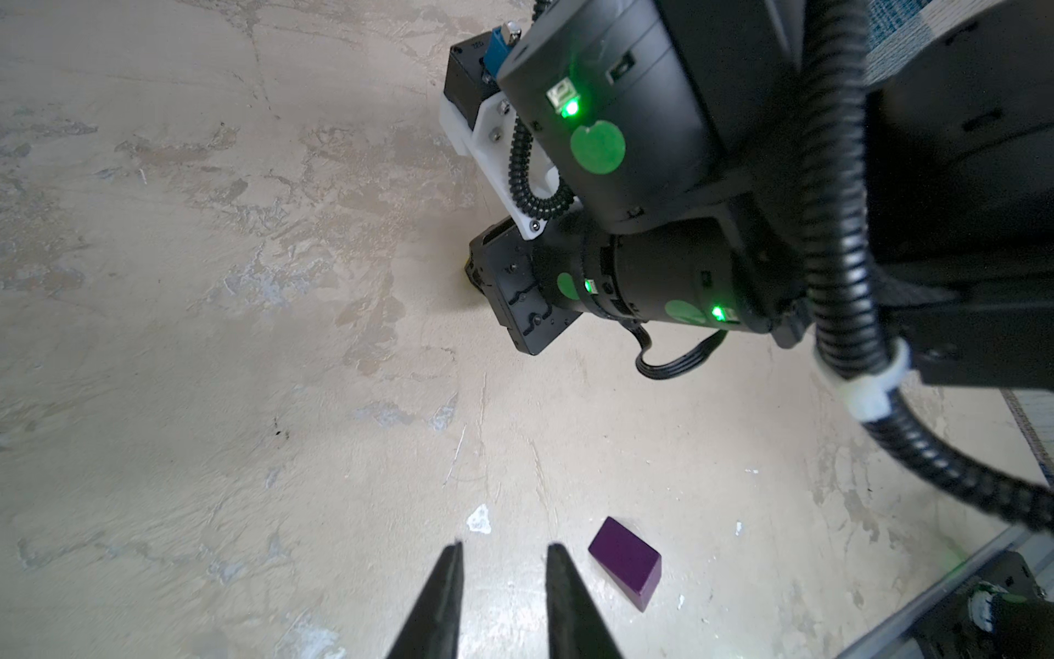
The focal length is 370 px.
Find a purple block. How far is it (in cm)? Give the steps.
Location: (627, 557)
Endpoints: (611, 576), (647, 544)
Size in the image = √((647 − 611)² + (576 − 544)²) = 48 px
True size ≈ 3.2 cm
Depth = focal length × true size / size in the image = 370 × 3.2 / 48 = 24.7 cm
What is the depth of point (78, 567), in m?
0.191
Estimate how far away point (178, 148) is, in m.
0.268
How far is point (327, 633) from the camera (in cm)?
21.3
